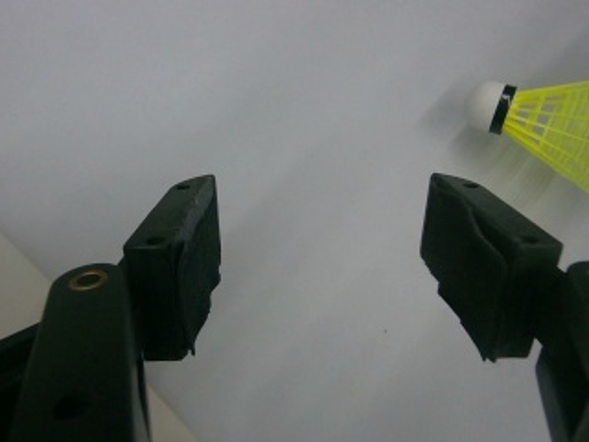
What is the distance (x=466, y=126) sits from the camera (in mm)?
254

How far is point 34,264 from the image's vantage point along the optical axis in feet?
0.676

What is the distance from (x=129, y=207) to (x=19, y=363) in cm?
16.1

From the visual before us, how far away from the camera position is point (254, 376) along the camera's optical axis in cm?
20.5

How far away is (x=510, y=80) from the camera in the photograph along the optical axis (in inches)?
10.45

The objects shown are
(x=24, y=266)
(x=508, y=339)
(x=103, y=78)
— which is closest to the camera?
(x=508, y=339)

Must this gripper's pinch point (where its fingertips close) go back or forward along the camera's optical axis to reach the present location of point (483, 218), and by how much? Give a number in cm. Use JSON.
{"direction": "back", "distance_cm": 2.3}

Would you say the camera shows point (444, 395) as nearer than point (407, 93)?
Yes

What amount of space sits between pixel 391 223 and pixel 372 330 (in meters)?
0.062

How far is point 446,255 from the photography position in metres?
0.097

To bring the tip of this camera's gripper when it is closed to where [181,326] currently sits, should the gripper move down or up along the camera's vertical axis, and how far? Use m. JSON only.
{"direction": "down", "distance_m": 0.025}

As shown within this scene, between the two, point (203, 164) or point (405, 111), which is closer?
point (203, 164)

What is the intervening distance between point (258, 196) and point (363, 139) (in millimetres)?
74

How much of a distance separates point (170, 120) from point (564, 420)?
0.737 ft

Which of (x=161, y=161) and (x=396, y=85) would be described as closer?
(x=161, y=161)

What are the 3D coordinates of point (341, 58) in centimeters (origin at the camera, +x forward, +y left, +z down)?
(25.5, -3.0, -10.4)

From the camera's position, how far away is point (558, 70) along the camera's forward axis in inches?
10.69

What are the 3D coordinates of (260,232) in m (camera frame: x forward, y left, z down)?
(0.223, 0.019, 0.007)

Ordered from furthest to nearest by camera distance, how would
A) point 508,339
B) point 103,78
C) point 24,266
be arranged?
1. point 103,78
2. point 24,266
3. point 508,339

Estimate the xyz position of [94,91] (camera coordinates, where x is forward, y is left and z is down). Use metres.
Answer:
(0.233, 0.117, -0.076)

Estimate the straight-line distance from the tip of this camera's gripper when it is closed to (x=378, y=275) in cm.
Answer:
12.9

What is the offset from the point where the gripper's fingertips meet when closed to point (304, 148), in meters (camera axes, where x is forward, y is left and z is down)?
(0.130, -0.001, -0.039)

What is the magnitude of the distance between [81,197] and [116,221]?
0.024 meters

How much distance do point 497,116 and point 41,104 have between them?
26.2 cm

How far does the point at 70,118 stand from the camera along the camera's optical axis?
0.745ft

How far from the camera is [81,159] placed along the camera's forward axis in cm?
22.2

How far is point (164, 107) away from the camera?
23.5 cm
